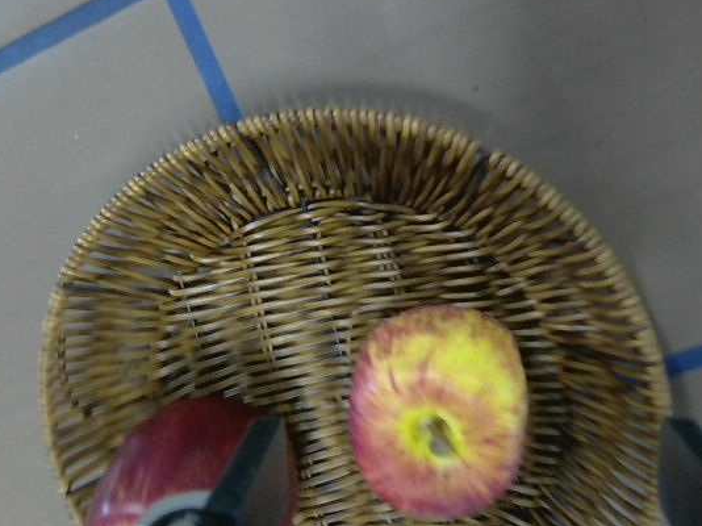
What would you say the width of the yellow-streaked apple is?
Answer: I'd estimate 65mm.
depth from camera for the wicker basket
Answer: Approximately 268mm.
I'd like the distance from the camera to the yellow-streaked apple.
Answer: 210mm, roughly.
